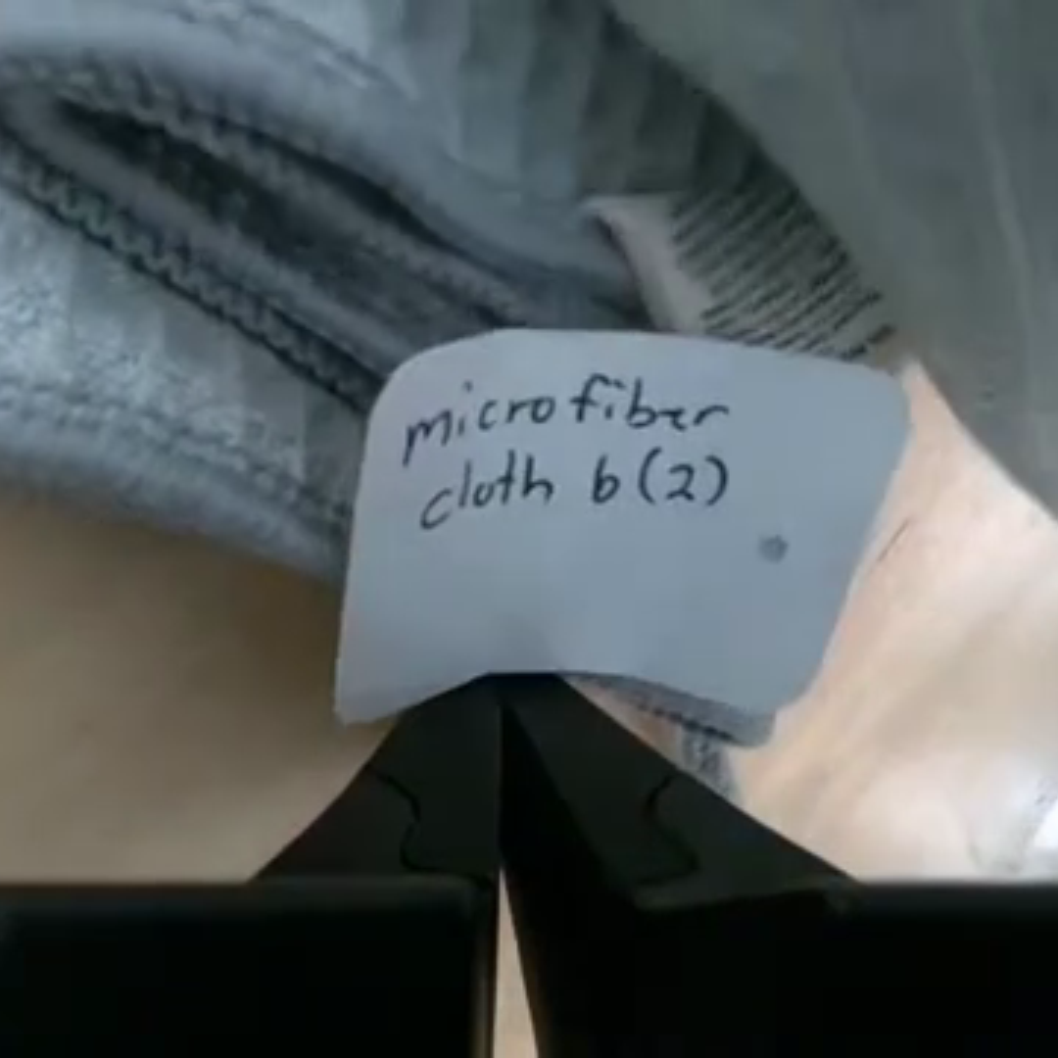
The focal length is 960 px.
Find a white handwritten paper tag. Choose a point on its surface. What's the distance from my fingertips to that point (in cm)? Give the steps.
Where the fingertips would meet: pixel (495, 705), depth ~ 11.0 cm
White handwritten paper tag: pixel (627, 530), depth ~ 9.4 cm
Forward = object depth - fingertip depth = 9.4 - 11.0 = -1.6 cm
Right of the fingertips ~ 1.2 cm
Down from the fingertips ~ -2.0 cm
Straight-line distance = sqrt(forward**2 + right**2 + down**2) = sqrt((-1.6)**2 + 1.2**2 + (-2.0)**2) = 2.8 cm
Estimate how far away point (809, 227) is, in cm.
9.5
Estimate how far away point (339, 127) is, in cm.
8.0
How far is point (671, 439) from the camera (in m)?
0.092
